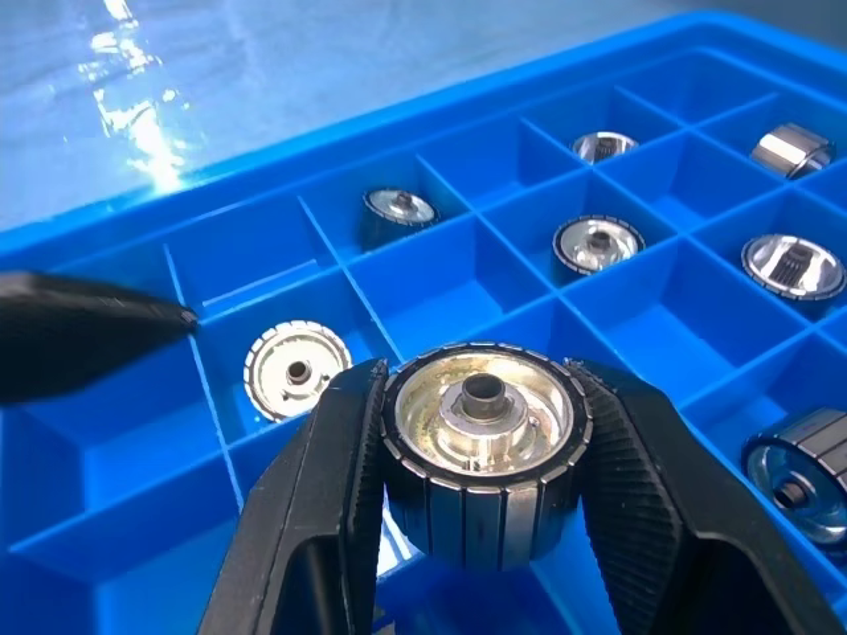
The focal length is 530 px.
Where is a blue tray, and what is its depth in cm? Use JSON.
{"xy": [134, 568], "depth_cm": 14.8}
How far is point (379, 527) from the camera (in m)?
0.076
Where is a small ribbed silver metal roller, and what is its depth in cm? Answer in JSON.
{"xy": [486, 422], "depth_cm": 8.1}
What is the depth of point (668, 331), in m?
0.196
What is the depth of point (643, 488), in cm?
6.6
